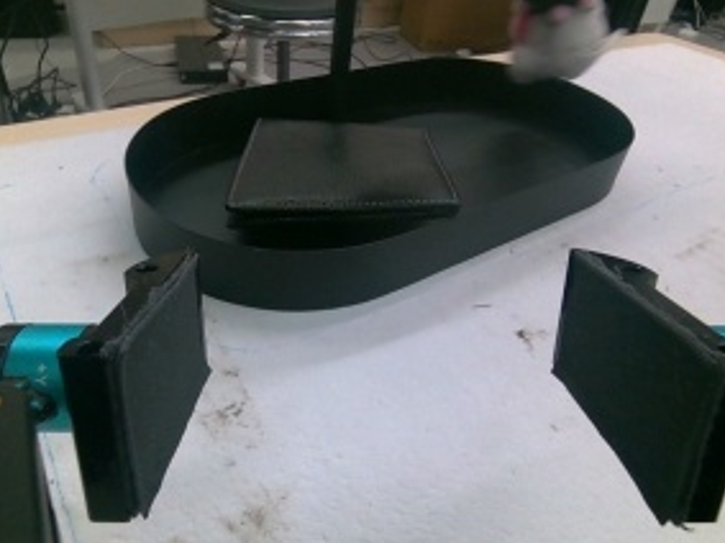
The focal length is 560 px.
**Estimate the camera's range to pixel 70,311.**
8.2 inches.

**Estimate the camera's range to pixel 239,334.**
8.3 inches.

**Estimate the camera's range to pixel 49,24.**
85.4 inches.

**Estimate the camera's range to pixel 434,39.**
100.1 inches.

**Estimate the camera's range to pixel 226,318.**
8.5 inches.

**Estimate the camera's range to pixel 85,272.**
8.9 inches.

